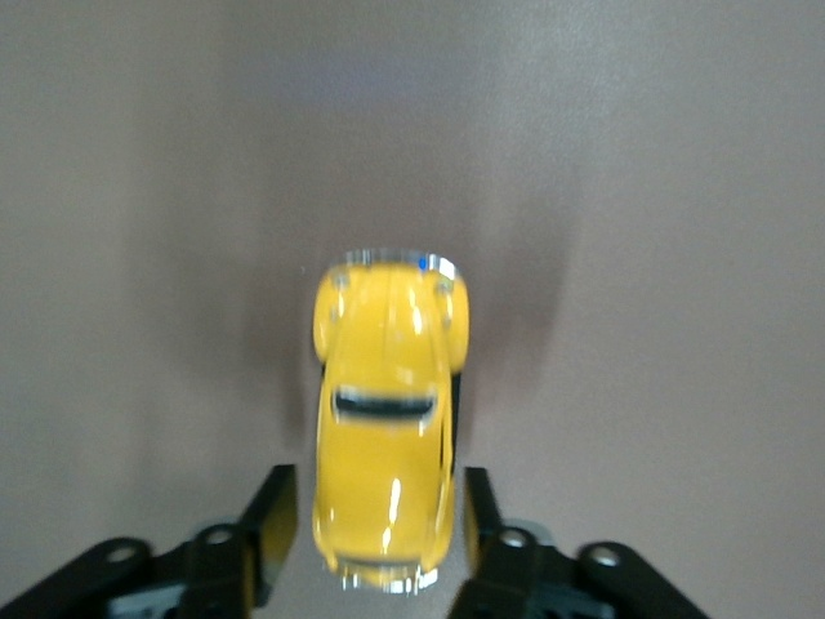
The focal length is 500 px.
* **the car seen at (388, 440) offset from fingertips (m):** right by 0.003, up by 0.030, back by 0.030
